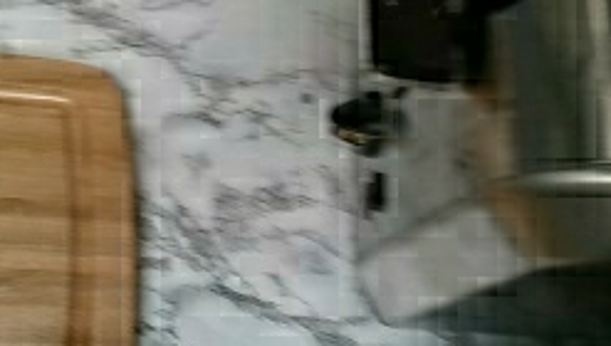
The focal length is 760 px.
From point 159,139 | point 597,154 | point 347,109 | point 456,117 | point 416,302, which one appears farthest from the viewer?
point 159,139

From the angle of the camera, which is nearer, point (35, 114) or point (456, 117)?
point (456, 117)

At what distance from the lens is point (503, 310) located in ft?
0.961

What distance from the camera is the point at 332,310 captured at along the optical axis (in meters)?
0.352

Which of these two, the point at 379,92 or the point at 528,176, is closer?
the point at 528,176

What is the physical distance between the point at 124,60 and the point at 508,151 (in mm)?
214

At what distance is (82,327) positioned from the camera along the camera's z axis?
0.313 m

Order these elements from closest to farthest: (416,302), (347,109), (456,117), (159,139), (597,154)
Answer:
(597,154), (456,117), (416,302), (347,109), (159,139)

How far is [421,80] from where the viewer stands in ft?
0.796

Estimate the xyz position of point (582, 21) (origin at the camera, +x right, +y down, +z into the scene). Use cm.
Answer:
(7.4, -4.1, 20.5)

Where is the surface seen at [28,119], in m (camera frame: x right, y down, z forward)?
(-0.121, -0.023, 0.329)

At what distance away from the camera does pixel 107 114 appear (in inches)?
13.24

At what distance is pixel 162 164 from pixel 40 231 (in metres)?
0.064

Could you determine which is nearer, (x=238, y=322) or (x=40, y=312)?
(x=40, y=312)

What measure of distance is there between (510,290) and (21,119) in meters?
0.214

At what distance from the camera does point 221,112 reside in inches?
14.48

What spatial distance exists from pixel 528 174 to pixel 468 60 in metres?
0.044

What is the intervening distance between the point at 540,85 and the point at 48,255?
0.687 ft

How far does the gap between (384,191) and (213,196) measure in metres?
0.093

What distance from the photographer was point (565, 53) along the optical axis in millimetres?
206

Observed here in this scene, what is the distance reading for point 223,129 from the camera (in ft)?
1.200

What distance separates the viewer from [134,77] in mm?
364

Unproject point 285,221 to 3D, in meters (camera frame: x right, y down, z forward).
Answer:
(-0.009, 0.023, 0.360)
